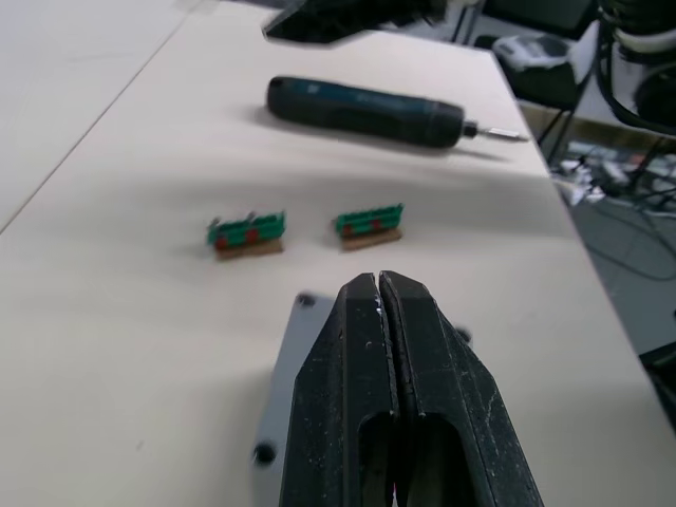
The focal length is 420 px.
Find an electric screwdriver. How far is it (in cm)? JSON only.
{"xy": [424, 121], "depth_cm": 33.9}
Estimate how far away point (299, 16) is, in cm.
22.6
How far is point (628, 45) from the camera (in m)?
0.257
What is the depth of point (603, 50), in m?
0.276
